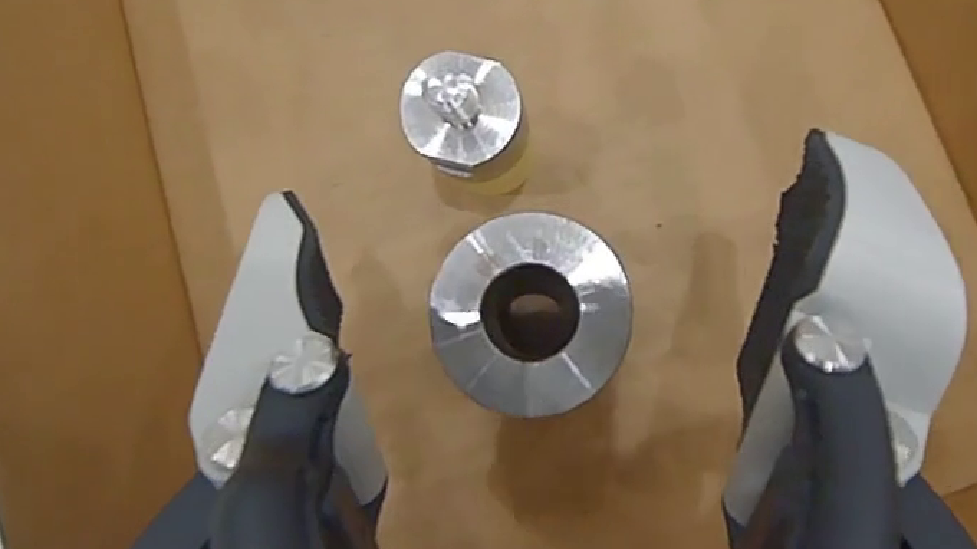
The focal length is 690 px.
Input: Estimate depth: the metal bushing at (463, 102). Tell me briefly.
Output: Along the camera's viewing axis, the metal bushing at (463, 102) is 136 mm out.
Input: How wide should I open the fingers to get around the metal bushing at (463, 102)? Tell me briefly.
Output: The real width of the metal bushing at (463, 102) is roughly 25 mm.
